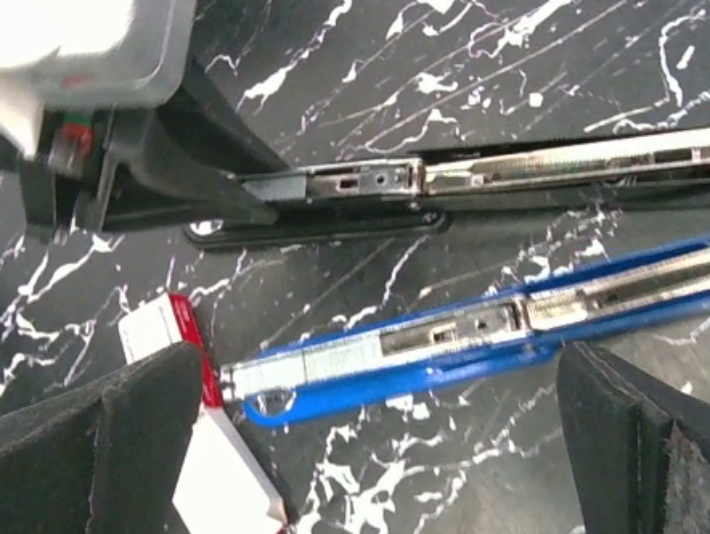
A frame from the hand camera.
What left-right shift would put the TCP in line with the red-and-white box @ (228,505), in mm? Close to 78 millimeters to the left.
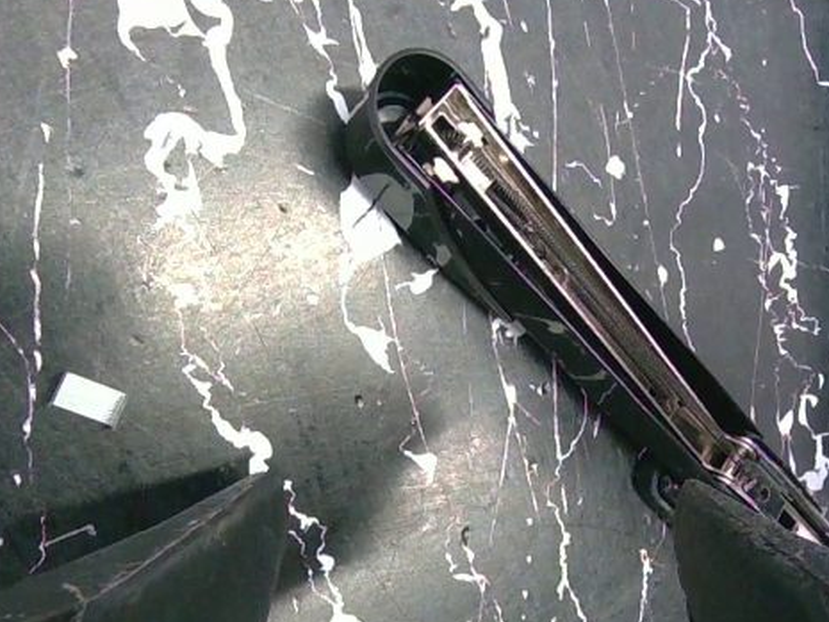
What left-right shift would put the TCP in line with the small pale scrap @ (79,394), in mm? Close to 81 millimeters to the left.
